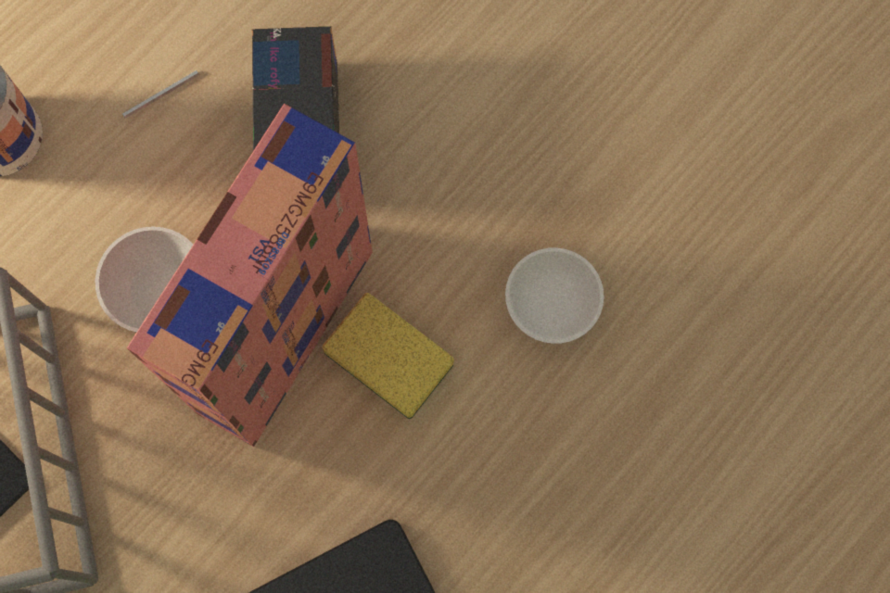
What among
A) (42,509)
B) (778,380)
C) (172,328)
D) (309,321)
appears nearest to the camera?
(172,328)

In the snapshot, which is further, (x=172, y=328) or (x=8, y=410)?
(x=8, y=410)

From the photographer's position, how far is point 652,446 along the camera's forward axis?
1.108 meters

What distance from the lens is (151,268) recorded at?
3.725 ft

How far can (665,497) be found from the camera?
43.22 inches

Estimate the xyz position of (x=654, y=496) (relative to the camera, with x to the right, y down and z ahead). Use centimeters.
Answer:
(16.8, 16.1, 109.8)

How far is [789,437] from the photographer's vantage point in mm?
1110

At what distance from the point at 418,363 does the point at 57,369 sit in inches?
11.55

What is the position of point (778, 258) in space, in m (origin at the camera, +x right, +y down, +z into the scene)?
(0.281, -0.032, 1.147)

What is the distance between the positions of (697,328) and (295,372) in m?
0.334

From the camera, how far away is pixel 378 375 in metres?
1.094

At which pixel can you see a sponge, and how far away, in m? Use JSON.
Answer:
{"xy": [387, 355], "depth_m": 1.098}

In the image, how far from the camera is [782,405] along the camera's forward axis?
1.117 m

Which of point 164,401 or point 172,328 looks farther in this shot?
point 164,401

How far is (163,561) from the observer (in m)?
1.082

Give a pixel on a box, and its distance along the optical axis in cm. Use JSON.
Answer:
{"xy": [261, 278], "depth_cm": 86.4}

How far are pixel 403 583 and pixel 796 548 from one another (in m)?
0.315

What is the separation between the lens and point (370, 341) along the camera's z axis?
1101mm

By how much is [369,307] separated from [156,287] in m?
0.181
